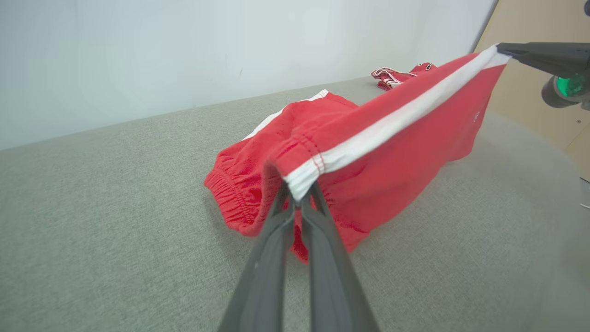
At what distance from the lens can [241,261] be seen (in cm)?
18.1

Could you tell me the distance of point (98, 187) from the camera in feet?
0.717

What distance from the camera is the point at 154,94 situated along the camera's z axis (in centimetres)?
47.0

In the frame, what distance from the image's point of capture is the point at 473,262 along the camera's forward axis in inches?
8.47

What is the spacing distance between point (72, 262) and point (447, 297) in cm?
30.9

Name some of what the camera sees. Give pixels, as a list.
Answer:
- gathered waistband (230, 194)

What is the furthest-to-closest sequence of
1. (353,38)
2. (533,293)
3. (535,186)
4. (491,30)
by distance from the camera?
(491,30), (353,38), (535,186), (533,293)

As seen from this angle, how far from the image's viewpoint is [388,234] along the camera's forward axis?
0.723 feet

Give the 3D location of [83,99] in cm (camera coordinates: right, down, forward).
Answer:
(-39.8, -14.3, 40.2)

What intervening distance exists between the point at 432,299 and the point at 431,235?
0.218 ft

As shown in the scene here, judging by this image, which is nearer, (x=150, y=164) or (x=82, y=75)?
(x=150, y=164)

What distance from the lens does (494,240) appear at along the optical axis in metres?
0.238

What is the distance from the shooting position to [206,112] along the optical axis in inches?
14.36

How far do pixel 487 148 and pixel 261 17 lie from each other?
1.758 ft

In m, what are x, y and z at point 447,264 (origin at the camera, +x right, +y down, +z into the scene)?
(0.147, 0.087, 0.209)

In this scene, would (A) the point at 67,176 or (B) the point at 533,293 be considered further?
(A) the point at 67,176

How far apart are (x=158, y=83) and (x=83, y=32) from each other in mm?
139

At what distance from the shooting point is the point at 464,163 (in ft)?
1.070
